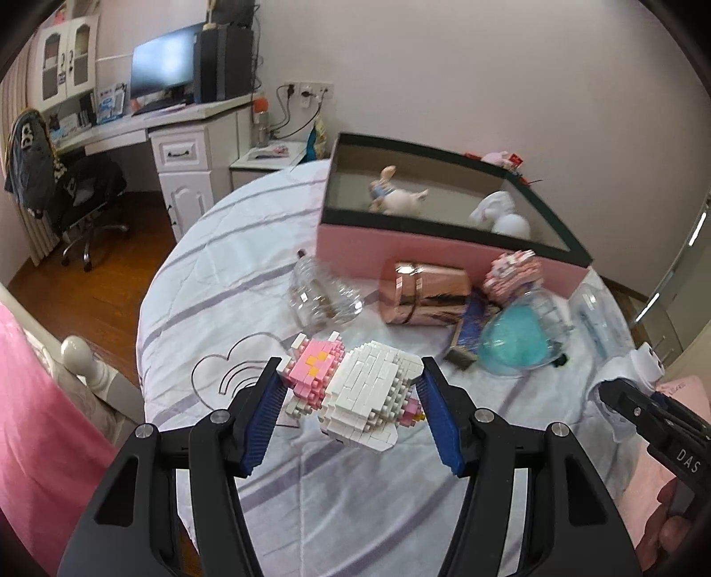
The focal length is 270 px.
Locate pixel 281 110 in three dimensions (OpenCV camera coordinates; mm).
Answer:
(-350, -943, 1158)

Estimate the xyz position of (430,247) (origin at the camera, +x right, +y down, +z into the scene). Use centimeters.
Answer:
(6.2, -3.4, 19.8)

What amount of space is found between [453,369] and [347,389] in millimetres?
105

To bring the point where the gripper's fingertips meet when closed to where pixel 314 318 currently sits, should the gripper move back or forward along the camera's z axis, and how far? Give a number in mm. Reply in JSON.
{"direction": "forward", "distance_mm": 51}

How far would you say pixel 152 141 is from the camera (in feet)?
2.562

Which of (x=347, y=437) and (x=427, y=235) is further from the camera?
(x=427, y=235)

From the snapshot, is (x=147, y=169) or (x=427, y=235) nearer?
(x=427, y=235)

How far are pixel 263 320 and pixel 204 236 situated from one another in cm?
12.0

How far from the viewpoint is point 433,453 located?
127mm

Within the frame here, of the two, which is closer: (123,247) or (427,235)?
(427,235)

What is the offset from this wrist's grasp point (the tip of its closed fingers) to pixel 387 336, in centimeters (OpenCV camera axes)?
(2.6, -0.5, 5.1)

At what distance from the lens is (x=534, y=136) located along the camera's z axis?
41.88 inches

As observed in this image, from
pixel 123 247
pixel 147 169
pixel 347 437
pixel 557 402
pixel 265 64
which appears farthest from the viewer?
pixel 147 169

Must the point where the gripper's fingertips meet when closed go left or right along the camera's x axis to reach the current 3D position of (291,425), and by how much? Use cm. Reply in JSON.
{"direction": "left", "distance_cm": 3.0}

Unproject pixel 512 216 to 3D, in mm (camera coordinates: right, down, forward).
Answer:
(176, -82, 250)

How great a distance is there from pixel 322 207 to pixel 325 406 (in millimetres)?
139

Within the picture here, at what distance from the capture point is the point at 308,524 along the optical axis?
0.095 meters

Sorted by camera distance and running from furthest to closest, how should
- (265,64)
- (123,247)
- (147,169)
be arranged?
(147,169), (123,247), (265,64)

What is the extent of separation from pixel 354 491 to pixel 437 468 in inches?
1.85

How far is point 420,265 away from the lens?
0.175m

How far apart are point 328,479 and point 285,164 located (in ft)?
3.829

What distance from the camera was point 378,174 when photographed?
1.209 feet

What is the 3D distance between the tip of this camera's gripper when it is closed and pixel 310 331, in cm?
5.2

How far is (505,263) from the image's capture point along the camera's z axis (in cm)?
18.1

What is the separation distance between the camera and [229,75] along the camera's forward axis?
2.638ft

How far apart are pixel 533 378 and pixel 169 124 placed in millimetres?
1270

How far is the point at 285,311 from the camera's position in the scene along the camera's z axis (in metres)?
0.184
